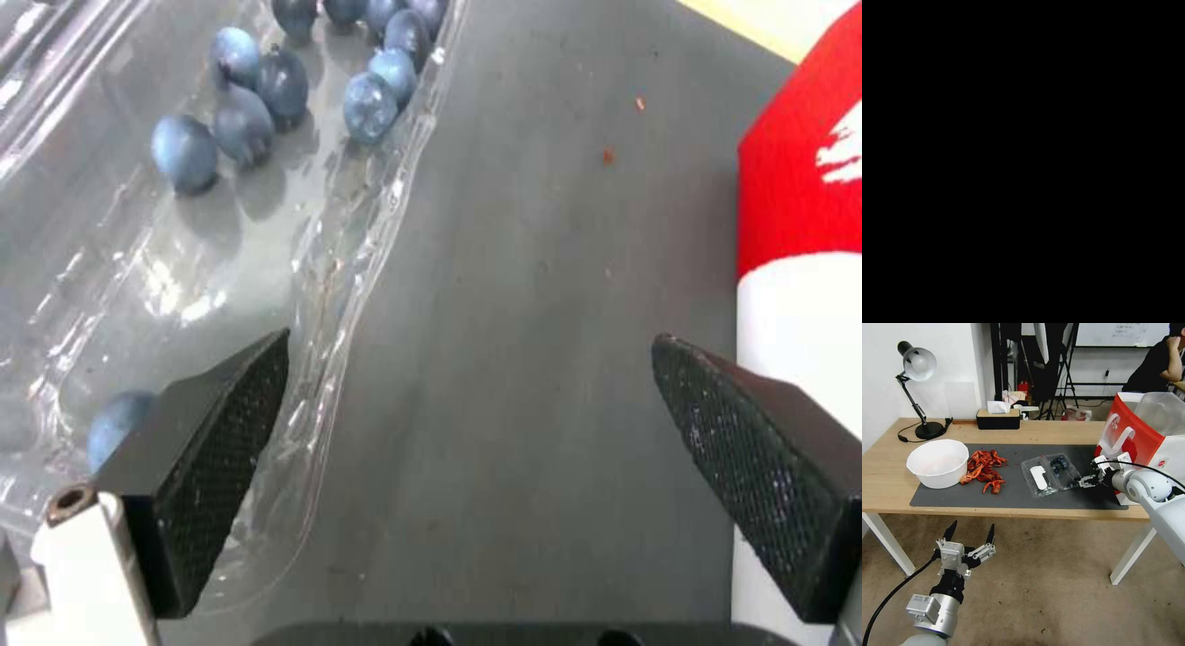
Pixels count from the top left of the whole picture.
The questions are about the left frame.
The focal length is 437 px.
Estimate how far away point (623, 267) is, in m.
0.171
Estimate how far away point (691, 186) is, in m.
0.196
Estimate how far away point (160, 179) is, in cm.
15.5
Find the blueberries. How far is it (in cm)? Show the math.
Location: (269, 84)
Endpoints: (262, 99), (305, 73)
Size in the image = sqrt((305 - 262)^2 + (99 - 73)^2) = 50 px
True size: about 1.8 cm
Distance from the camera = focal length * true size / size in the image = 437 * 1.8 / 50 = 15.7 cm
